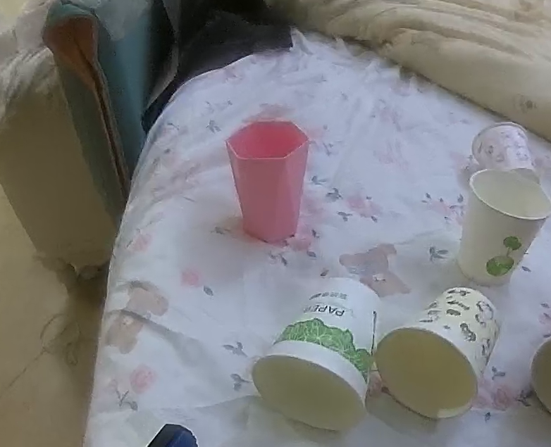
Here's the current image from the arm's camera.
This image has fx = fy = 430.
How far does the camera sit from point (129, 241), in mm?
roughly 386 mm
When you look at this photo, can you tell me which of the two, point (78, 244) or point (384, 17), is positioned farther away from the camera that took it?
point (78, 244)
quick check: point (172, 153) or point (229, 92) closer to cam?
point (172, 153)
What's the distance to point (271, 133) from the camera position, in mm?
roughly 374 mm
Report the depth value at point (220, 299). In mm, please.
roughly 334 mm
